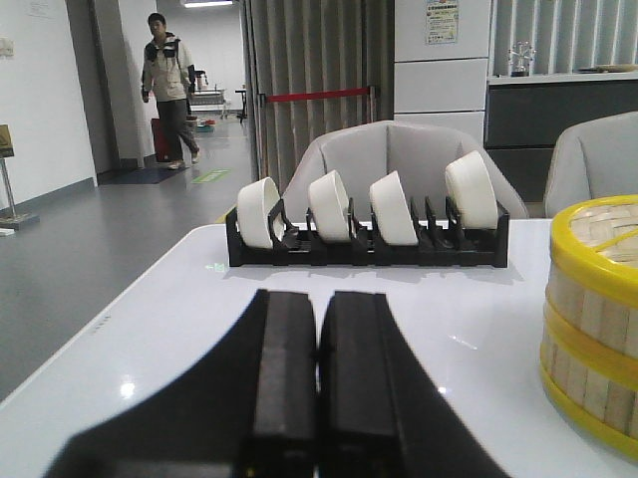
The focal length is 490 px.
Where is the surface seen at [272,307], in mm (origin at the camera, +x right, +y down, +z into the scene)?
(-11, 21, 113)

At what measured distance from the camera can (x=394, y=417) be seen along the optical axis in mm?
80

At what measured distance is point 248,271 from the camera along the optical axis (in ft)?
2.348

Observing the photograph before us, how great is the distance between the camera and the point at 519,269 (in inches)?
26.89

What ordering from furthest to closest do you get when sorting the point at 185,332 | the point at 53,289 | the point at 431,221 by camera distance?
the point at 53,289 → the point at 431,221 → the point at 185,332

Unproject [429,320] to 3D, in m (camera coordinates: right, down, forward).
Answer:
(0.124, 0.118, 0.557)

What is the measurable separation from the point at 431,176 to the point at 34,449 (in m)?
0.831

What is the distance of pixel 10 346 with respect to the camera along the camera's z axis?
2127 millimetres

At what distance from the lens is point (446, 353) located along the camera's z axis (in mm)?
491

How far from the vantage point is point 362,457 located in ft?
0.248

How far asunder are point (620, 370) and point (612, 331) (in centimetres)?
2.8

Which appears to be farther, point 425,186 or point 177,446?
point 425,186

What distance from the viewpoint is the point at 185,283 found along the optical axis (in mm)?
685

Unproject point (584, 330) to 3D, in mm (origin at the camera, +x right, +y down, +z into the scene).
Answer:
(197, 84, 367)

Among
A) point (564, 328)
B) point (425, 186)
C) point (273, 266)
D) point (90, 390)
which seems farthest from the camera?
point (425, 186)

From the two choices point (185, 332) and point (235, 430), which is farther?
point (185, 332)

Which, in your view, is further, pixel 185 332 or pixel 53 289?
pixel 53 289

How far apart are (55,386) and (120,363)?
0.059 meters

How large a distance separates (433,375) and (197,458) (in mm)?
425

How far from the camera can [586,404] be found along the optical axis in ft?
1.230

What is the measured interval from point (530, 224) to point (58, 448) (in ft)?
2.544

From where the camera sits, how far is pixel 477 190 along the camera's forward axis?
678mm
